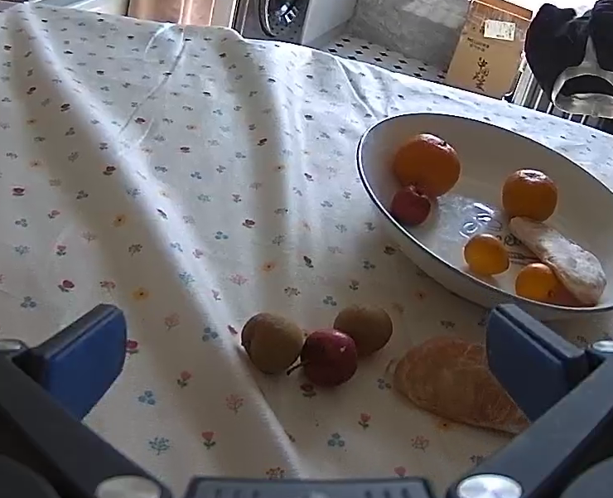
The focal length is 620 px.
(1) In this picture, how far from the camera is the small red fruit @ (330, 357) in cm? Round it. Answer in JSON.
Solution: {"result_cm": 27}
(2) In this picture, how far from the camera is the white bowl @ (383, 144) in cm? Round it. Answer in JSON.
Solution: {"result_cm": 41}
(3) In this picture, how far from the camera is point (602, 203) in cm? Round it. Answer in JSON.
Solution: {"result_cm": 42}
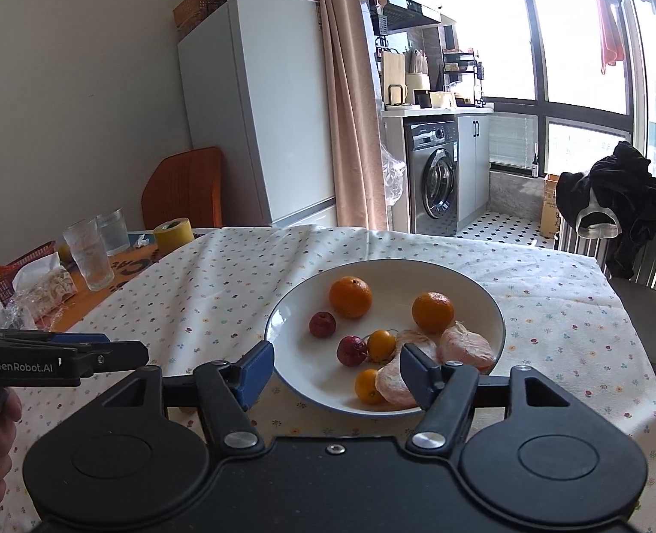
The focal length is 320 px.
(4) In this picture, how far from the camera is the oranges @ (351, 297) in cm? Round it. Answer in JSON.
Solution: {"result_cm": 31}
(5) In this picture, how far from the camera is point (429, 337) in cm? Round it. Answer in JSON.
Solution: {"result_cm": 28}
(6) In this picture, how far from the camera is point (343, 172) in cm? Round it. Answer in JSON.
Solution: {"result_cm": 127}
